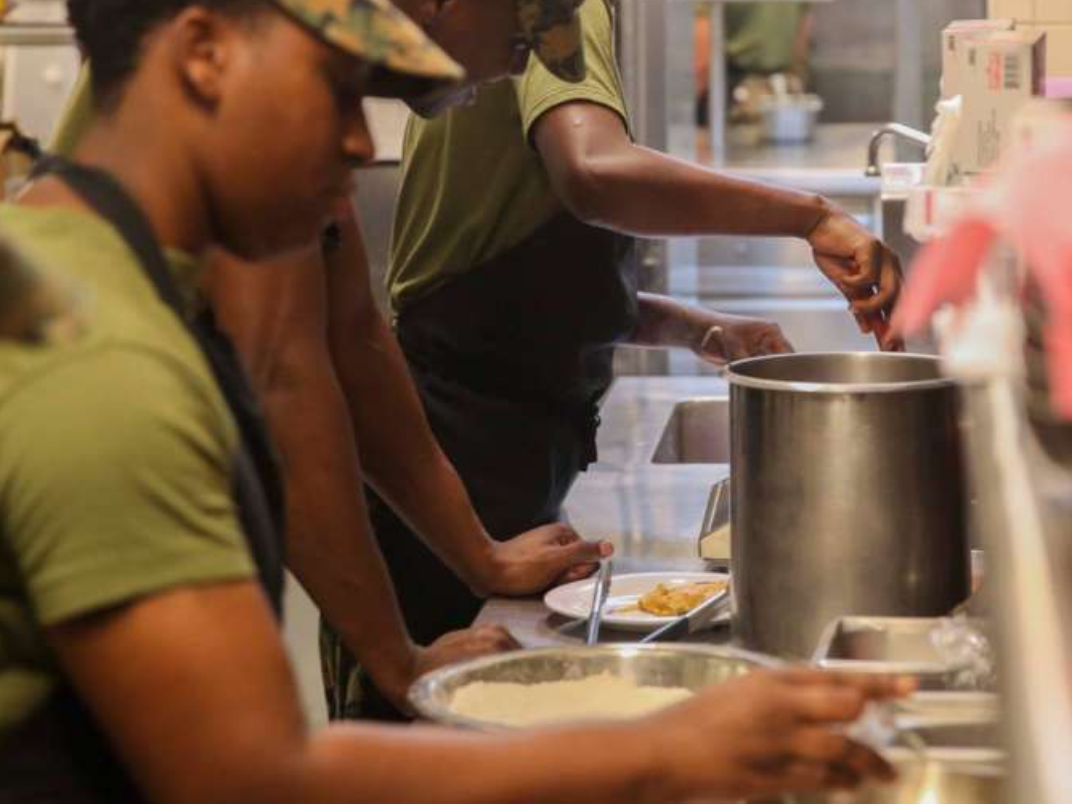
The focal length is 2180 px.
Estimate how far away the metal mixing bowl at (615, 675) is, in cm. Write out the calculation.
Edges: (410, 696), (767, 664)
True size ~ 35.4 cm
Size in the image = sqrt((767 - 410)**2 + (696 - 664)**2) = 358 px
Depth = focal length * true size / size in the image = 2180 * 35.4 / 358 = 215.6 cm
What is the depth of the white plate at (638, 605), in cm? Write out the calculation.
Edges: (542, 601), (713, 593)
True size ~ 20.7 cm
Size in the image = sqrt((713 - 542)**2 + (601 - 593)**2) = 171 px
Depth = focal length * true size / size in the image = 2180 * 20.7 / 171 = 263.9 cm
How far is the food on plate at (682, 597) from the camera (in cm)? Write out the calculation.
Edges: (637, 607), (726, 585)
True size ~ 10.8 cm
Size in the image = sqrt((726 - 637)**2 + (607 - 585)**2) = 92 px
Depth = focal length * true size / size in the image = 2180 * 10.8 / 92 = 255.9 cm
